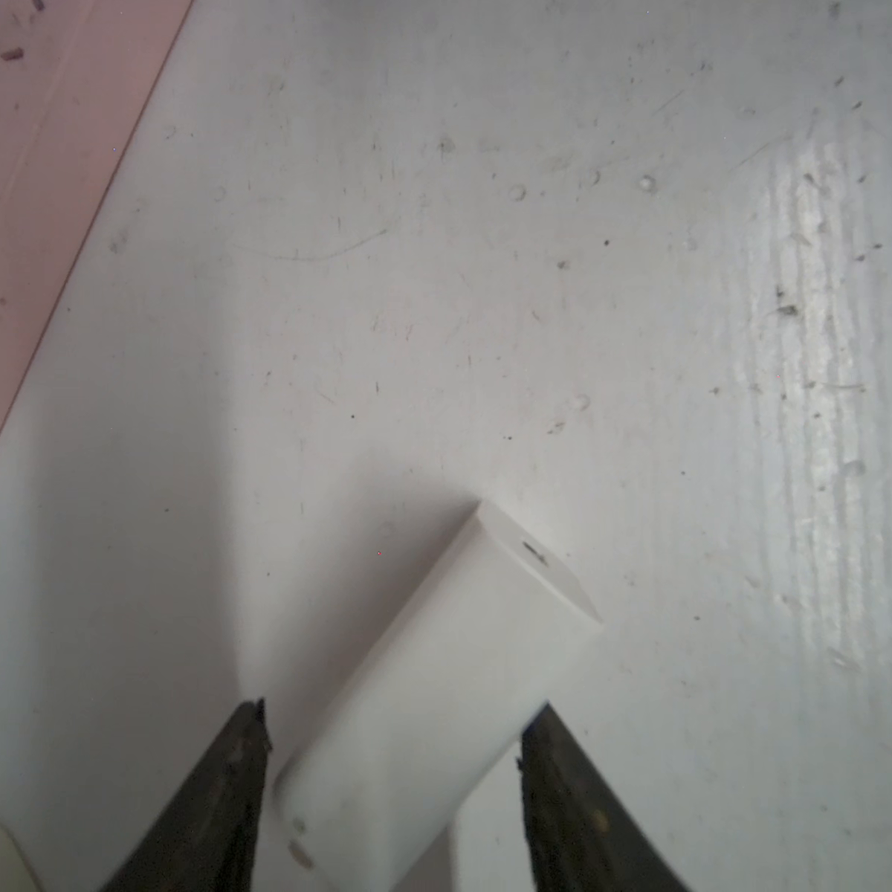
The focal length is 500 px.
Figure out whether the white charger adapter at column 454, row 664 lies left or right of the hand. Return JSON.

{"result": "right"}

